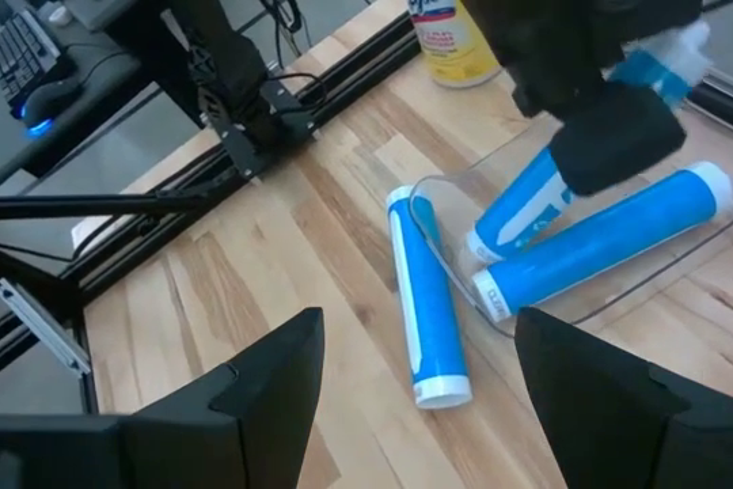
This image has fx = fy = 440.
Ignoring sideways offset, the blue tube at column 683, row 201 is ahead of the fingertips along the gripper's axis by 25.1 centimeters.
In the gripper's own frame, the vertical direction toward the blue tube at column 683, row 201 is down.
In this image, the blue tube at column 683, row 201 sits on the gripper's right.
